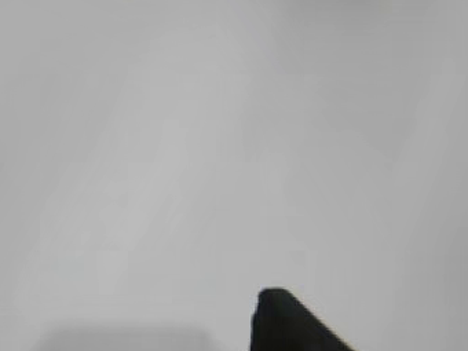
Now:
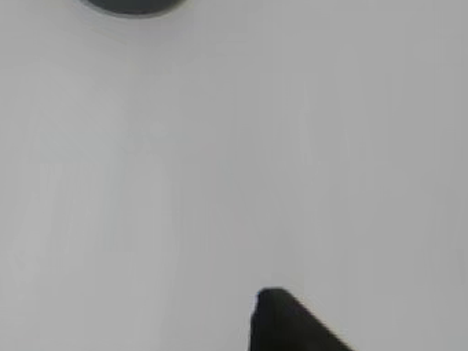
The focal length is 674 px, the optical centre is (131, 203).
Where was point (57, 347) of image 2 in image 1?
[172, 309]
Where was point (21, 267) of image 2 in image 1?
[152, 218]
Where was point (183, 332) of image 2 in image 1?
hidden
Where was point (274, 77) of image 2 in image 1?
out of view
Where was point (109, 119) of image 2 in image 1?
[274, 81]
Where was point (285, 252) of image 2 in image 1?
[437, 270]
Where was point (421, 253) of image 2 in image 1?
out of view
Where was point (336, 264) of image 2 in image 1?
out of view
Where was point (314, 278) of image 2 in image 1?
[463, 306]
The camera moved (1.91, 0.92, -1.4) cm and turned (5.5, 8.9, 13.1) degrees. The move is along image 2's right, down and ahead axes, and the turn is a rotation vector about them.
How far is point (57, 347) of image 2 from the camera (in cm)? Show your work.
In image 1: (172, 309)
Lens distortion: small
With the camera's turn undone = (172, 309) rotated by (-5.5, -8.9, -13.1) degrees = (99, 376)
Parallax in x = 99 - 57 = 42 px
Pixels from centre = 99 - 131 = -32 px
Depth = (focal length · move right - pixels from centre · move ahead) / parallax = (674 · 1.91 - (-32) · (-1.4)) / 42 = (1287.34 - 44.8) / 42 = 1242.54 / 42 = 29.6 cm
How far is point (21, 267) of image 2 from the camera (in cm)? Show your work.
In image 1: (152, 218)
Lens distortion: small
With the camera's turn undone = (152, 218) rotated by (-5.5, -8.9, -13.1) degrees = (58, 290)
Parallax in x = 58 - 21 = 37 px
Pixels from centre = 58 - 131 = -73 px
Depth = (focal length · move right - pixels from centre · move ahead) / parallax = (674 · 1.91 - (-73) · (-1.4)) / 37 = (1287.34 - 102.2) / 37 = 1185.14 / 37 = 32.0 cm
